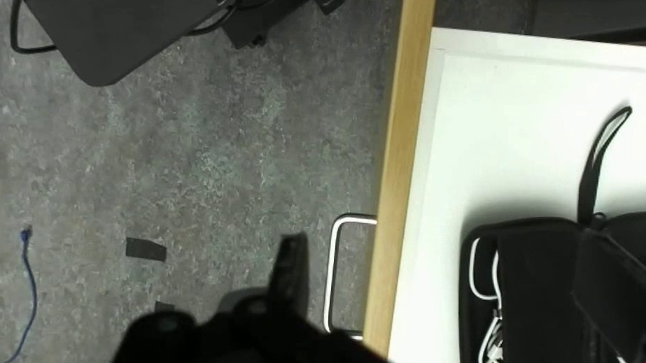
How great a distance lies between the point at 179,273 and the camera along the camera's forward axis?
1262mm

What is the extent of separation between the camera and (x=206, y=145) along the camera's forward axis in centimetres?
118.7

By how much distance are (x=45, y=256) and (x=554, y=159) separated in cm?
124.7

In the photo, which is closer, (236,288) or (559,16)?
(559,16)

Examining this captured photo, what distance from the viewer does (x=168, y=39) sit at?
0.408 meters

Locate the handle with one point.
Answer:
(332, 273)

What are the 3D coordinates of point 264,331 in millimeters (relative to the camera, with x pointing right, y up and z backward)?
(-12, -32, -107)

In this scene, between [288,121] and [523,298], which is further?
[288,121]

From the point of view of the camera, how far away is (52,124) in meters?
1.210

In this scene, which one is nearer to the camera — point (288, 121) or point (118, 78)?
point (118, 78)

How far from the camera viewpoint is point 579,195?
422 millimetres

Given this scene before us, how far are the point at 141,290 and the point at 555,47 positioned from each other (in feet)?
3.783

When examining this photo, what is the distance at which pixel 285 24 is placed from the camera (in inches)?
43.77

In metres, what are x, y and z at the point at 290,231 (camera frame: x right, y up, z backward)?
(-0.077, -0.119, -1.211)

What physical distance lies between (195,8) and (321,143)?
76.5 cm

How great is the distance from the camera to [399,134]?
12.30 inches

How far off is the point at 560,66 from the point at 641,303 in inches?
12.58

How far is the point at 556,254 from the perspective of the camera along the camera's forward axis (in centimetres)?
40.2
